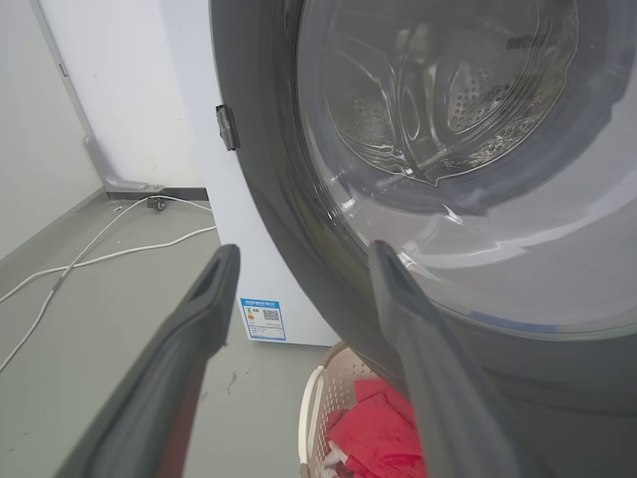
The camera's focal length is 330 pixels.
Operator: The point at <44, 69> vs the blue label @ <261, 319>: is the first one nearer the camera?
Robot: no
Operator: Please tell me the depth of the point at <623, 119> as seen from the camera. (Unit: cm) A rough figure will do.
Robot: about 33 cm
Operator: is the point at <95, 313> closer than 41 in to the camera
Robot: yes
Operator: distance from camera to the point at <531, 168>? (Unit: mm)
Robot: about 377 mm
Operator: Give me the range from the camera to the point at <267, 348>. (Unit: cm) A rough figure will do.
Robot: about 64 cm
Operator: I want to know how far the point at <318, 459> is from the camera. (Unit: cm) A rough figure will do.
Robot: about 40 cm
